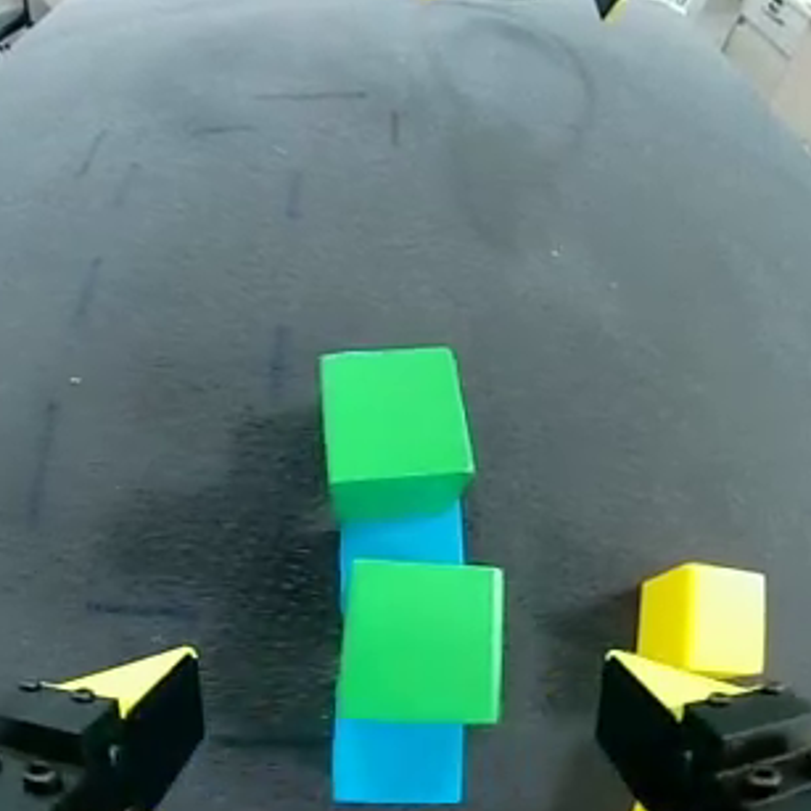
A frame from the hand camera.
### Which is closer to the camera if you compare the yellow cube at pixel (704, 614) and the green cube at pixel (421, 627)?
the green cube

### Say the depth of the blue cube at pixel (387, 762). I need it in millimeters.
115 mm

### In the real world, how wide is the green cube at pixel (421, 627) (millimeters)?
29 mm

